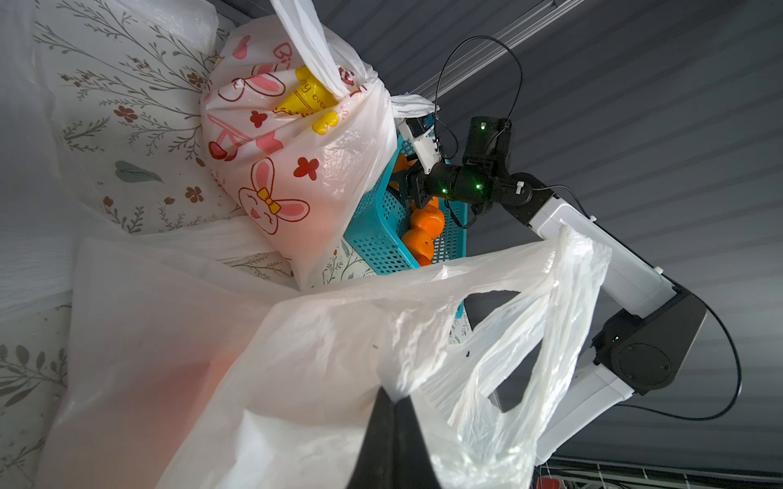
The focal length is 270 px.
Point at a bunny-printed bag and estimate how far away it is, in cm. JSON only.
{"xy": [300, 148], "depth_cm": 26.6}
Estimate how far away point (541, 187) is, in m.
0.387
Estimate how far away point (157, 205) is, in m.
0.248
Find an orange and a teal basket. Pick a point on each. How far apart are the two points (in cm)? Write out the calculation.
Orange: pixel (428, 219), depth: about 57.9 cm
Teal basket: pixel (379, 225), depth: about 35.7 cm
Offset across the image: about 9.7 cm
Depth offset = 57.9 - 35.7 = 22.2 cm
Straight-line distance = sqrt(offset across the image^2 + depth offset^2) = sqrt(9.7^2 + 22.2^2) = 24.2 cm
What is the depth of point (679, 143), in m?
0.538
